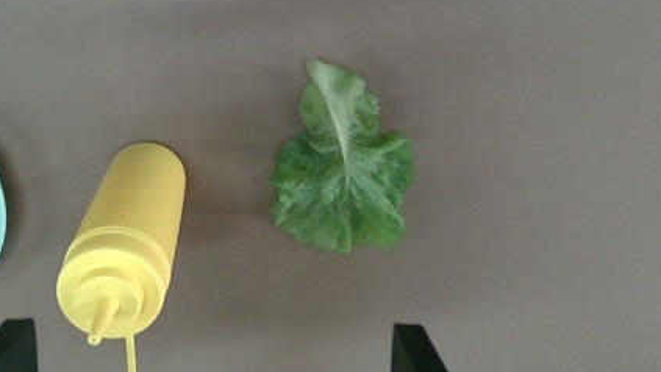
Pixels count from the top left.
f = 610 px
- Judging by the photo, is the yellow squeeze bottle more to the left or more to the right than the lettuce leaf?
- Left
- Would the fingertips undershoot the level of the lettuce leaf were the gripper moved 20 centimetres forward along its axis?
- Yes
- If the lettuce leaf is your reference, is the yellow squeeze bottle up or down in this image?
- Down
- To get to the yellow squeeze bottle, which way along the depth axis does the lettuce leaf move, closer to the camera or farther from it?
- Closer
